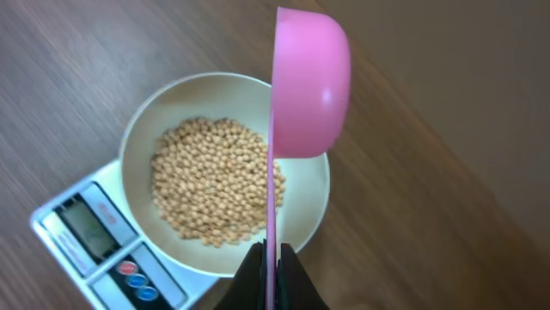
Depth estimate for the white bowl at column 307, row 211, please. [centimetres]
Roughly 24.8 centimetres.
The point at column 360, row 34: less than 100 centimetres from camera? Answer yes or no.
Yes.
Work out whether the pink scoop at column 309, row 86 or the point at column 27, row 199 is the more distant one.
The point at column 27, row 199.
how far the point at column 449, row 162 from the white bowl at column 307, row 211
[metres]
Roughly 0.326 metres.
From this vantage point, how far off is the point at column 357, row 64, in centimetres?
Roughly 45.1 centimetres.
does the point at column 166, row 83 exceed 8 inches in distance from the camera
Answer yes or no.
Yes.
